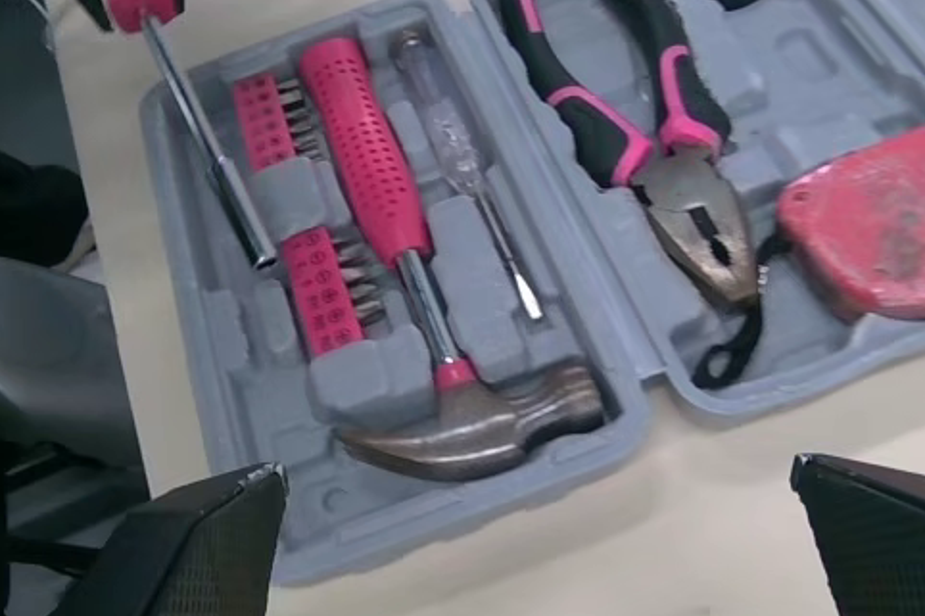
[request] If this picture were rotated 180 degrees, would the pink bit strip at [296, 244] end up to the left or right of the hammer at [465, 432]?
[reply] Right.
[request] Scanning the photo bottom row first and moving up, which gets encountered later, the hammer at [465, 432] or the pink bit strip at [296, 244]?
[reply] The pink bit strip.
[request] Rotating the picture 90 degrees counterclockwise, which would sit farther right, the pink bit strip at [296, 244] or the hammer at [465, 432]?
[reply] The hammer.
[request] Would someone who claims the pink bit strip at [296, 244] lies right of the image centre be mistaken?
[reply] Yes.
